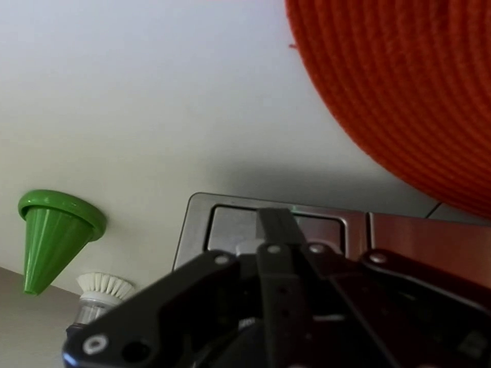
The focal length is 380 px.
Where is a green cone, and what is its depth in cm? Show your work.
Location: (66, 223)
Endpoints: (25, 243), (98, 238)
Apparent size = √((98 − 25)² + (243 − 238)²) = 73 px
Real size ≈ 5.6 cm
Depth = focal length × real size ÷ apparent size = 380 × 5.6 ÷ 73 = 29.2 cm
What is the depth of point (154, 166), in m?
0.23
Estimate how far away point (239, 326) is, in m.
0.12
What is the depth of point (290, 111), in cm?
16.9
